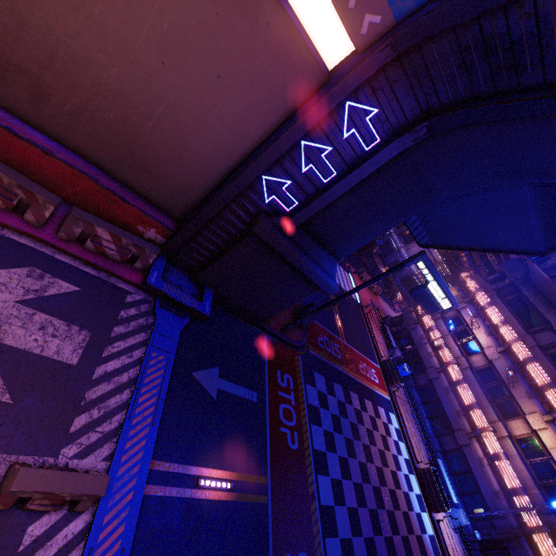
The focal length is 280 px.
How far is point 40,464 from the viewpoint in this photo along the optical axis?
5.25m

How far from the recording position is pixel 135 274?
8852mm

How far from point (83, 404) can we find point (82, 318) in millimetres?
2106

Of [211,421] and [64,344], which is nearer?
[64,344]

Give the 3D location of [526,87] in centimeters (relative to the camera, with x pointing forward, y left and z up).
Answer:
(536, -480, 368)

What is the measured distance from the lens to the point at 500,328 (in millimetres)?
21781

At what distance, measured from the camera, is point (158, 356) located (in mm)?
8125

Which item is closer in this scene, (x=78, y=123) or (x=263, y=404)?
(x=78, y=123)

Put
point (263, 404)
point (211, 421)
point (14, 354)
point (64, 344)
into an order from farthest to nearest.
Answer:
point (263, 404) > point (211, 421) > point (64, 344) > point (14, 354)

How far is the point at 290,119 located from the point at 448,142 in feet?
13.9

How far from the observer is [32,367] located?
5875 millimetres

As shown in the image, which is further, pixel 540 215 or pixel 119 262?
pixel 540 215

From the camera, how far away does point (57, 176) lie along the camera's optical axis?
7.64 m

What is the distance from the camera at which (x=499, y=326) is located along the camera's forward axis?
2178 centimetres

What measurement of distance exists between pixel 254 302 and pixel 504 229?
10.1 metres

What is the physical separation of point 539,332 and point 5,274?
30.3 metres

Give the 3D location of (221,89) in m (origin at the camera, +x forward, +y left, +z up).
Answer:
(6.98, 1.43, 4.74)

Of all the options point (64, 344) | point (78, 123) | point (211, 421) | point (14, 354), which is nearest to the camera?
point (14, 354)

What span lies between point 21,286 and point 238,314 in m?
7.13

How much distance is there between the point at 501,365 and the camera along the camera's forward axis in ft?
69.6

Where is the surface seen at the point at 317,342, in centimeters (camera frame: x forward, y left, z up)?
(1653, -235, -385)

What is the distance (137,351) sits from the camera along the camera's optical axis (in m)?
7.80

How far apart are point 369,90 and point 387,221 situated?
414 cm
